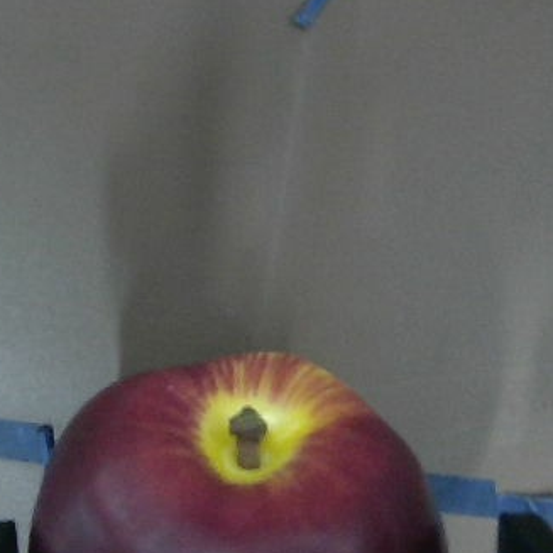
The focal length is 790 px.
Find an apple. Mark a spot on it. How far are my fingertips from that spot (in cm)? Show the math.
Where the fingertips would meet: at (252, 535), depth ~ 16.0 cm
Apple: at (230, 509), depth ~ 11.9 cm
Ahead = object depth - fingertip depth = 11.9 - 16.0 = -4.1 cm
Right of the fingertips ~ -0.6 cm
Down from the fingertips ~ -1.8 cm
Distance = sqrt(ahead**2 + right**2 + down**2) = sqrt((-4.1)**2 + (-0.6)**2 + (-1.8)**2) = 4.5 cm
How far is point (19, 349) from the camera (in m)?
0.18
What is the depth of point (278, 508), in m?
0.12
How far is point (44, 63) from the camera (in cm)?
16.0
